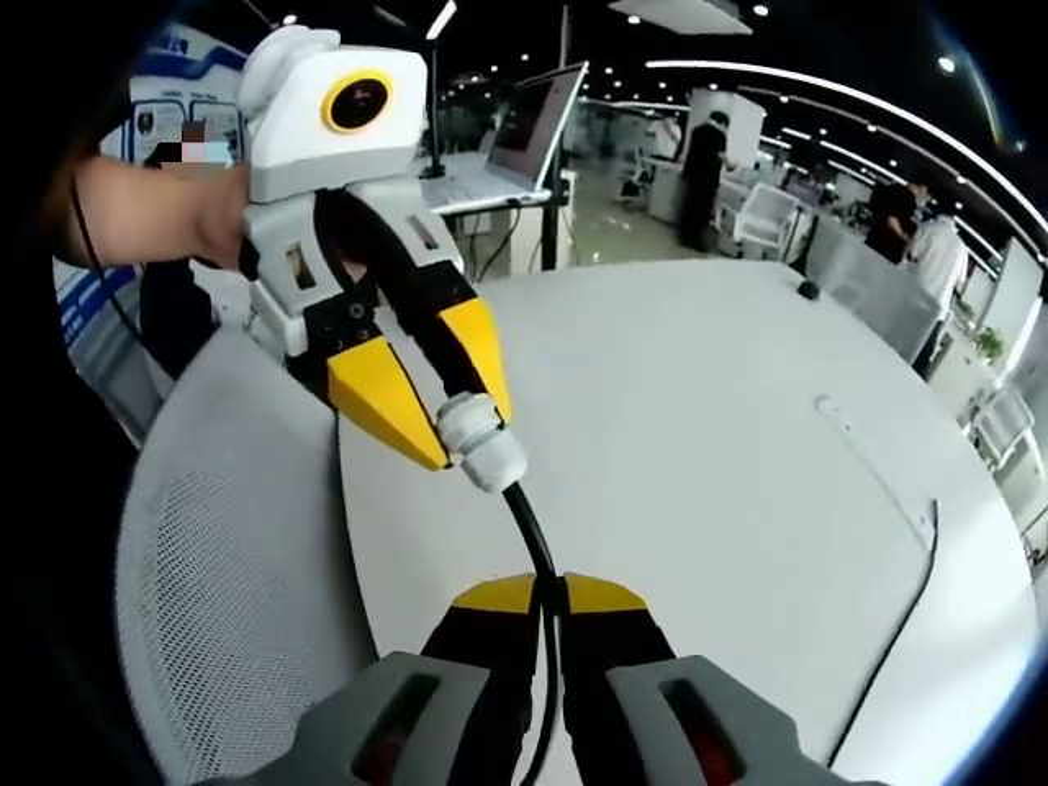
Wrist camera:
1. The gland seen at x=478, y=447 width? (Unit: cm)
1.9 cm
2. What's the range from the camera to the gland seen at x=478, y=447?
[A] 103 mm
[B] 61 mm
[A]
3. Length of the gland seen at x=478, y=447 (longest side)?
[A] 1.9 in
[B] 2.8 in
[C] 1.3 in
[C]
